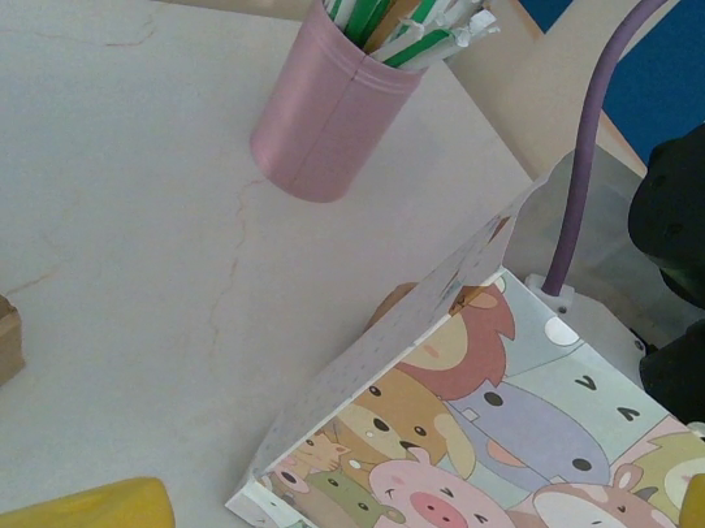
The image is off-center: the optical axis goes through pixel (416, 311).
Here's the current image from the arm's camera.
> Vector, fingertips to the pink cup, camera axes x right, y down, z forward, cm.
(-6.5, -20.1, 30.4)
